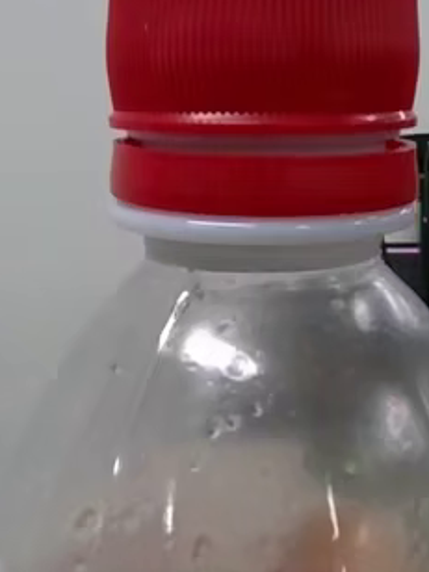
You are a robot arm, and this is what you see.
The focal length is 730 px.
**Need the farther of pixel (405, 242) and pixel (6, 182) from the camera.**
pixel (405, 242)

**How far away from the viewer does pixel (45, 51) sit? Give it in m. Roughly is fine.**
1.6 meters

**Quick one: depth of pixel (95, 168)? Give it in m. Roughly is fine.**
1.7 meters

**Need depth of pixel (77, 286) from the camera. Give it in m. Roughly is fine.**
1.7 meters

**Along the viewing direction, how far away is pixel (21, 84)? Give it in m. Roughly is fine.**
1.6 meters

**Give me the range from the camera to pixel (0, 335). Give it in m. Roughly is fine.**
1.6 meters

